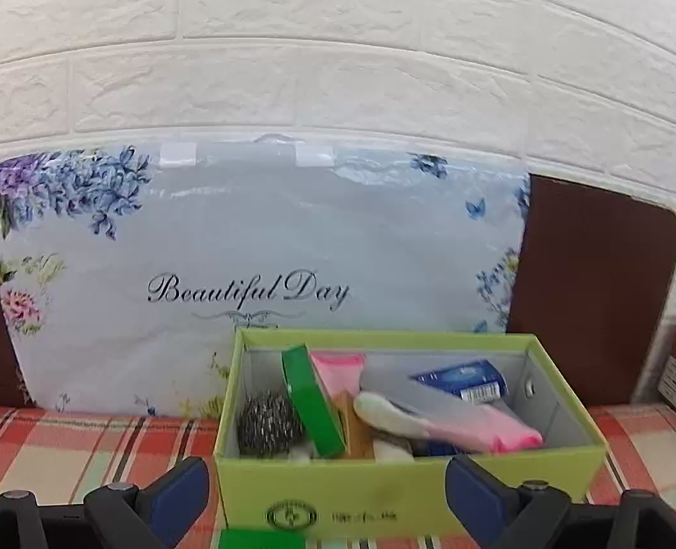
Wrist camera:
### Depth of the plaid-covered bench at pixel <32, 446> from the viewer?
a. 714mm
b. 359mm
b

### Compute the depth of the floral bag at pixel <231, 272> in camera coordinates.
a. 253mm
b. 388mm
b

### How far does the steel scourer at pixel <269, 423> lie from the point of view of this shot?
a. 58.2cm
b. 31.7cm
b

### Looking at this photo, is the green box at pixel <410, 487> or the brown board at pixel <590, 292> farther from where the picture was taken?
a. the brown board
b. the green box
a

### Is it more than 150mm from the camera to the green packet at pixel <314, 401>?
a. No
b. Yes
b

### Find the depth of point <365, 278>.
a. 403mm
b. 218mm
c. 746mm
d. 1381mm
a

